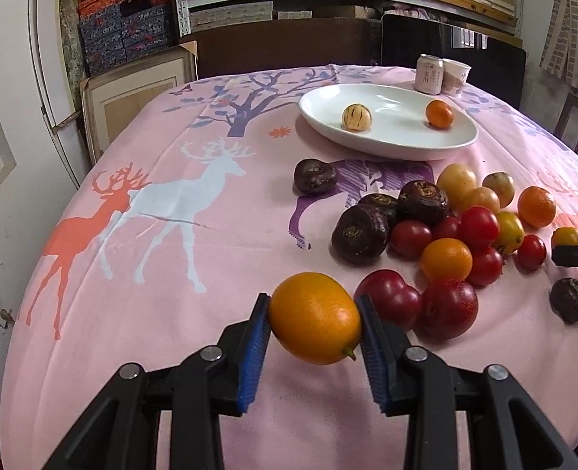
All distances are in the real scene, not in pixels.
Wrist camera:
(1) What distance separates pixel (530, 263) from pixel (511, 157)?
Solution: 9.3in
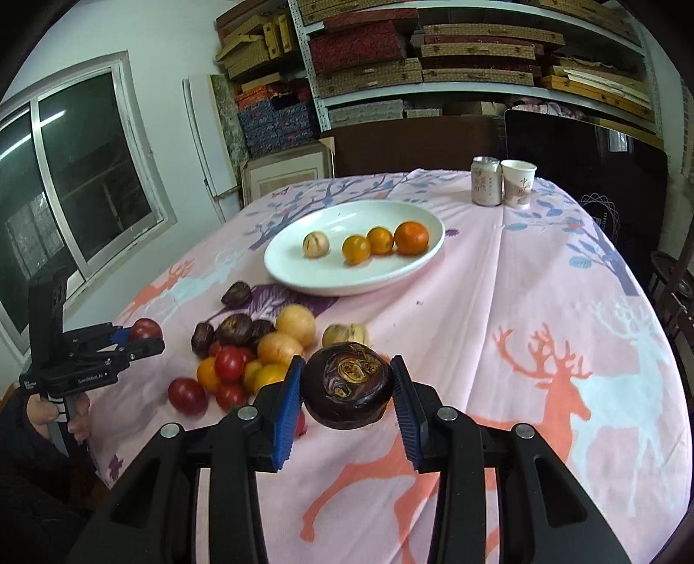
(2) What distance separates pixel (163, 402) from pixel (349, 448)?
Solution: 8.5in
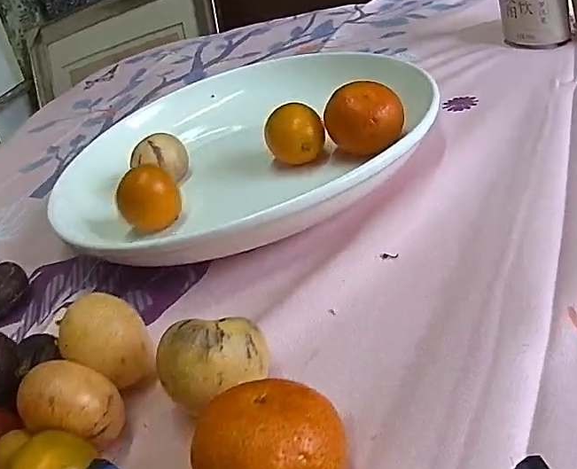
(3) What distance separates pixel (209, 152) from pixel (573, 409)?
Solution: 11.9in
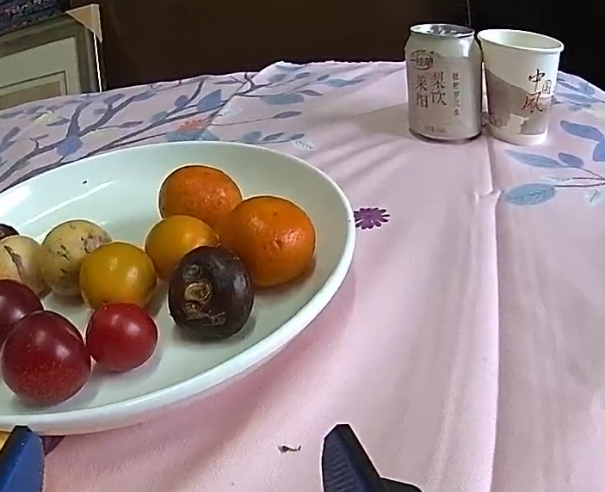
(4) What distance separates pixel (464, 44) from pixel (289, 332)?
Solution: 12.1in
